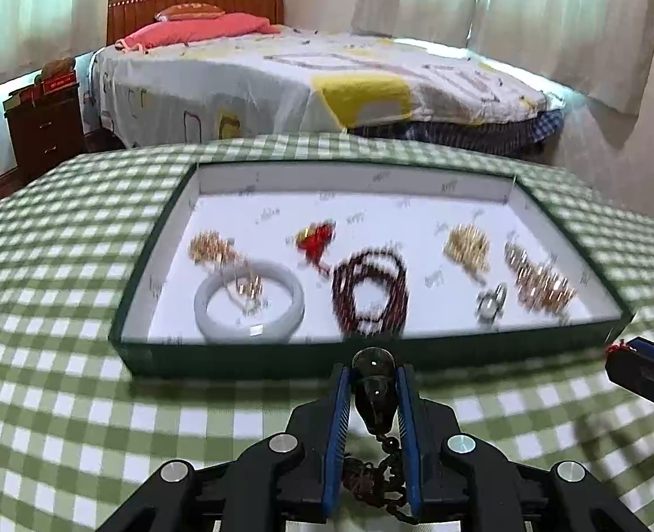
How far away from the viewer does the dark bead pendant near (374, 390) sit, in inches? 4.4
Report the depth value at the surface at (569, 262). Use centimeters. 25.7
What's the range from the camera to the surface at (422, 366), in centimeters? 18.5
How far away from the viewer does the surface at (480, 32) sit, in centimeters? 137.6
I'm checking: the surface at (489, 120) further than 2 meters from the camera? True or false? false
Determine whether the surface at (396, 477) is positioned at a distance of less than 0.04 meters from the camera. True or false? false
